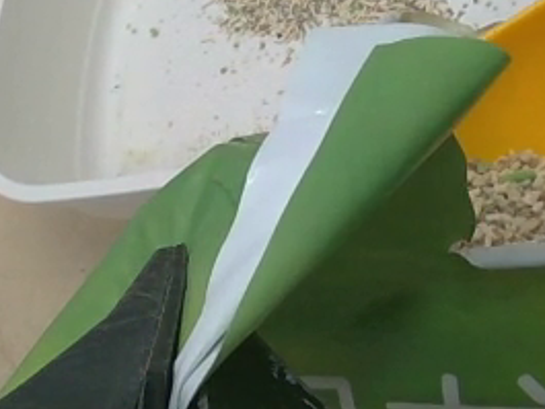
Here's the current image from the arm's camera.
- nearer of pixel 9,204 and pixel 383,149: pixel 383,149
- 3D distance between pixel 79,159 and pixel 9,204 (m): 0.064
- real distance pixel 455,101 to pixel 383,149 (m): 0.013
- depth reading for pixel 77,64 (m): 0.471
- more distant: pixel 79,159 or pixel 455,101: pixel 79,159
